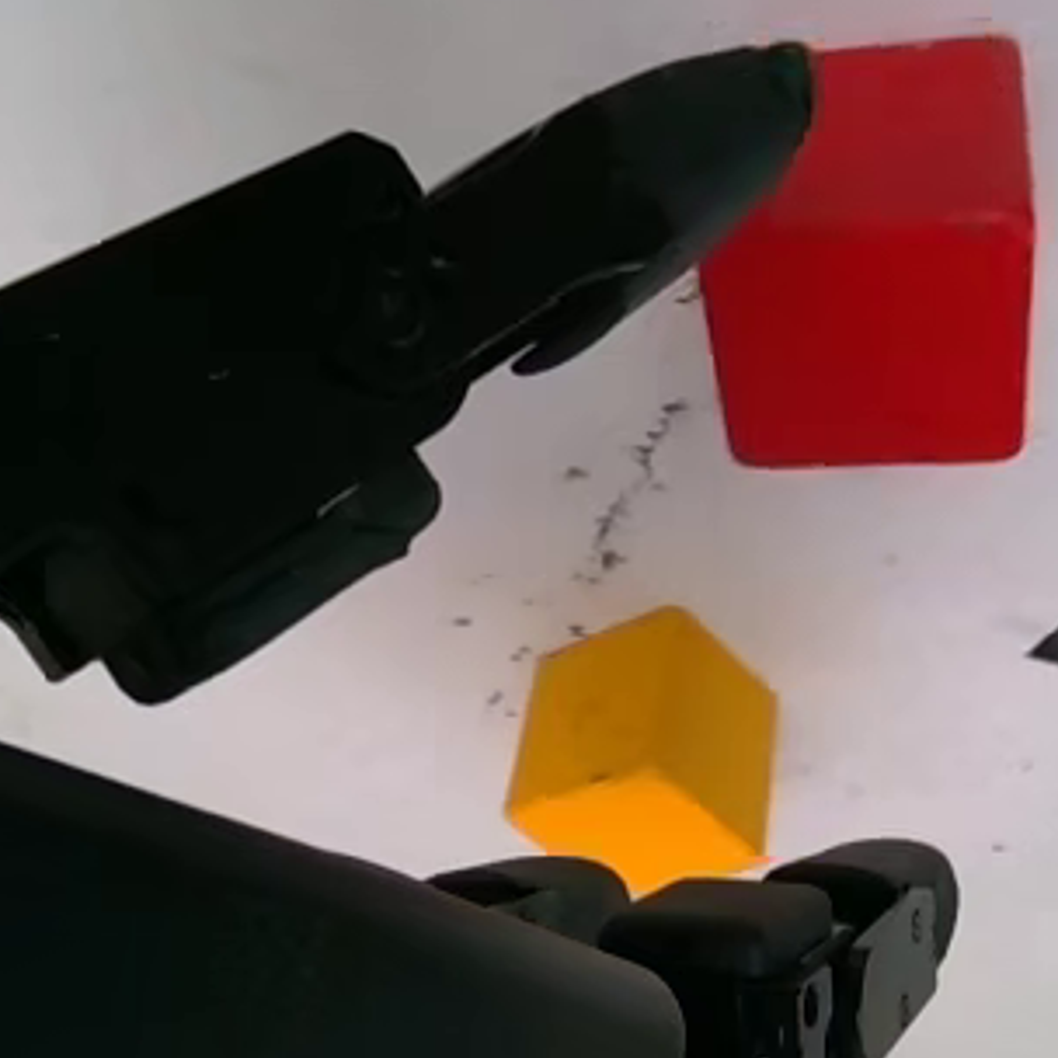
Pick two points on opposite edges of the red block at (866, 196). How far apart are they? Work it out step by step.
Actual size ≈ 6.7 cm
Edges: (863, 46), (873, 463)
Size in pixels = √((873 − 863)² + (463 − 46)²) = 417 px
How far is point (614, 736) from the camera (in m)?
0.323
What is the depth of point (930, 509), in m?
0.300
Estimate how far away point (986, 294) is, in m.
0.197
